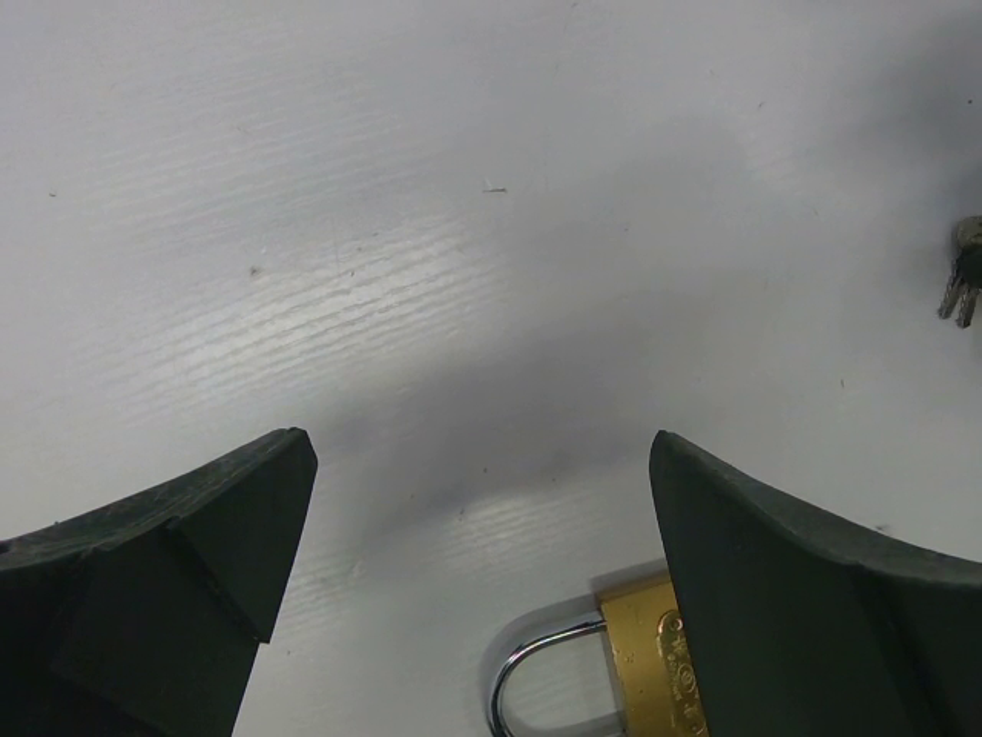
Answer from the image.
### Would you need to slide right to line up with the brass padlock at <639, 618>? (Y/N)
Y

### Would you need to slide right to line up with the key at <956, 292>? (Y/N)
Y

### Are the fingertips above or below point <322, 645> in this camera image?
above

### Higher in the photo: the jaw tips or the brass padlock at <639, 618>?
the jaw tips

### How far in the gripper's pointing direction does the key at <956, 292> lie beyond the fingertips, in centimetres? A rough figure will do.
10 centimetres

